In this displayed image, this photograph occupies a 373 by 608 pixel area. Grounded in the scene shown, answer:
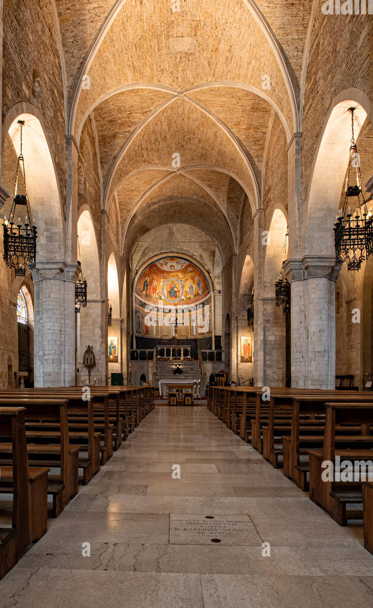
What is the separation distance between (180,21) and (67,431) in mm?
12274

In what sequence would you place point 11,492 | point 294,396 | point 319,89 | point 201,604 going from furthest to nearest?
point 319,89
point 294,396
point 11,492
point 201,604

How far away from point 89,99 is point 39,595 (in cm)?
1317

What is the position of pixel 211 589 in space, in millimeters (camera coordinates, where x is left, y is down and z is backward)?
(-125, 1430, -2250)

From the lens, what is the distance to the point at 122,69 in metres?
13.6

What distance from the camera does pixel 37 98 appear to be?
390 inches

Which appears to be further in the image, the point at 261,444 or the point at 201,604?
the point at 261,444

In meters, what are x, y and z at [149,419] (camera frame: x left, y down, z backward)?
(0.97, 3.03, -12.13)

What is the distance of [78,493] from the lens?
4.01 m

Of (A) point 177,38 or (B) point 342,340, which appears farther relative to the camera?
(B) point 342,340

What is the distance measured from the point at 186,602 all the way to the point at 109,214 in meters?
18.5

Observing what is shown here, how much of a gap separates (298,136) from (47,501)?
443 inches

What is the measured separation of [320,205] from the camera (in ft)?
36.7

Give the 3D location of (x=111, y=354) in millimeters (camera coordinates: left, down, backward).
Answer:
(3625, 2496, -22643)

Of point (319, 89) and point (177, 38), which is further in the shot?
point (177, 38)

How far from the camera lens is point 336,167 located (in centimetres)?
1084

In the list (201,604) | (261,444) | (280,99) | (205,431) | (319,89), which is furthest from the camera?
(280,99)

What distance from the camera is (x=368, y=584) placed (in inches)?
91.5

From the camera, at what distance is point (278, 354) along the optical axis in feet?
51.3

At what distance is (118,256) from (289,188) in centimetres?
1203

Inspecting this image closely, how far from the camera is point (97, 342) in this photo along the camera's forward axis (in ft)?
53.9

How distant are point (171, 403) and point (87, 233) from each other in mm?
7193

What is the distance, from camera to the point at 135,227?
25.9 meters
